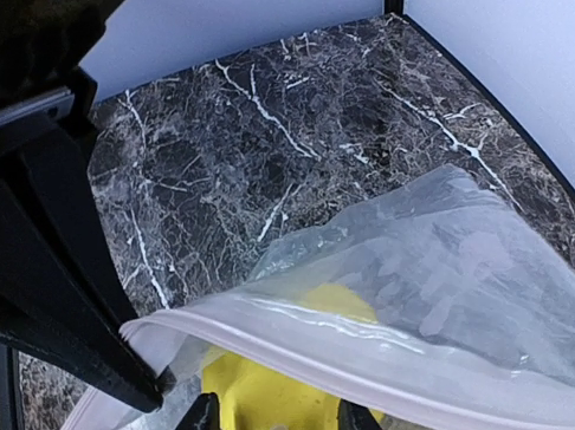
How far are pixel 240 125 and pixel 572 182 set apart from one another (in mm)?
463

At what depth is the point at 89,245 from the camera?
0.322ft

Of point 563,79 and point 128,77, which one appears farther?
point 128,77

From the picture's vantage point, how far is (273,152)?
0.52 meters

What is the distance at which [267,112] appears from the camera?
1.831ft

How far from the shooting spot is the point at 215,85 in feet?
1.99

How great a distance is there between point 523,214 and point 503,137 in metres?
0.12

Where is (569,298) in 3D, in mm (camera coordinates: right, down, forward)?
(302, 90, 357)

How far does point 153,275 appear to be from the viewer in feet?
1.42

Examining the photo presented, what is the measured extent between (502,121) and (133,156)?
1.721 ft

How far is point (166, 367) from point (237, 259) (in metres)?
0.33

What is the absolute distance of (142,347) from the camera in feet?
0.32

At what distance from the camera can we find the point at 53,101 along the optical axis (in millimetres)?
113

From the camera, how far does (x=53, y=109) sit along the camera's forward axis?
115mm

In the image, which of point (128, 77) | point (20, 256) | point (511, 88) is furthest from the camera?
point (128, 77)

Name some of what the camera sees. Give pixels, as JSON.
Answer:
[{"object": "zipper", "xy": [372, 390]}, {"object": "bag", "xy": [478, 278]}, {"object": "yellow pepper", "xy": [278, 419]}]

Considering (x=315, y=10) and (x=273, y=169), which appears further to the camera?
(x=315, y=10)

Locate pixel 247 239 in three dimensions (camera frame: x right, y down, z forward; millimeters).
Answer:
(-44, 27, 447)
